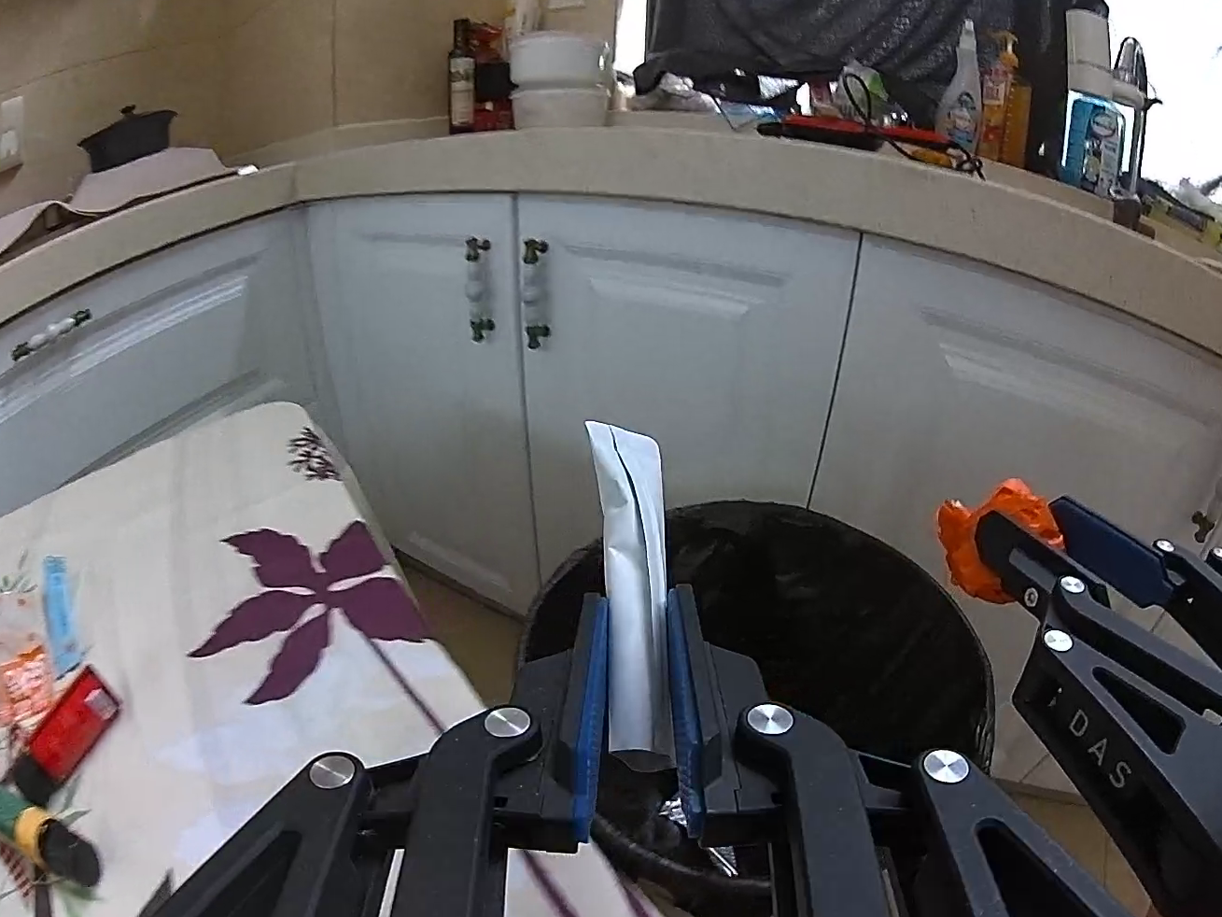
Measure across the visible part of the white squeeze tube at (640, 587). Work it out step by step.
True span ≈ 1.4 cm
Edges: (605, 590), (666, 586)
Span in the image = √((666 − 605)² + (590 − 586)²) = 61 px
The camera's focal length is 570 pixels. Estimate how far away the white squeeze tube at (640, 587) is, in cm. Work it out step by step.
Depth = focal length × true span ÷ span in the image = 570 × 1.4 ÷ 61 = 13.1 cm
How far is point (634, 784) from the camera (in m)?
0.317
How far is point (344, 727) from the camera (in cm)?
17.0
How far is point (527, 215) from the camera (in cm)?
53.4
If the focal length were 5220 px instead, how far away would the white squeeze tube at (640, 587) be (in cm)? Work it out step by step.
Depth = focal length × true span ÷ span in the image = 5220 × 1.4 ÷ 61 = 119.8 cm
